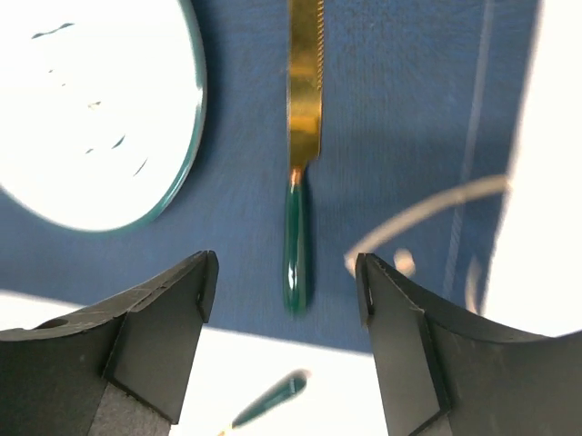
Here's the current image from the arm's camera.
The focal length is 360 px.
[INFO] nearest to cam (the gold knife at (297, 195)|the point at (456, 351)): the point at (456, 351)
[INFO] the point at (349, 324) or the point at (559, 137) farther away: the point at (349, 324)
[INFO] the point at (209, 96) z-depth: 19 centimetres
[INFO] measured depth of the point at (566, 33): 14 centimetres
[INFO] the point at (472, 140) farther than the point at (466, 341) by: 10 centimetres
